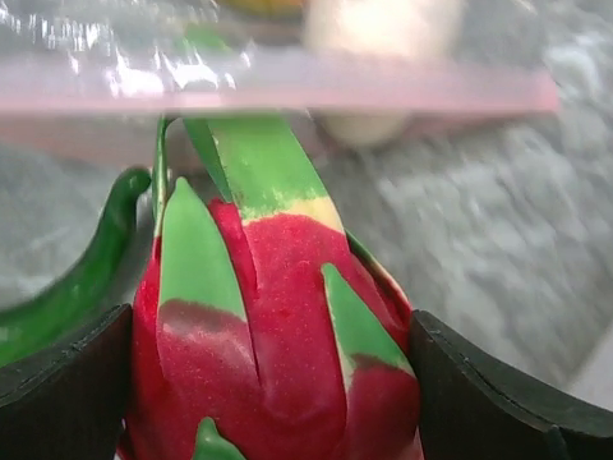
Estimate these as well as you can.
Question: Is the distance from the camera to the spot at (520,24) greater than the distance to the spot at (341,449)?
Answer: yes

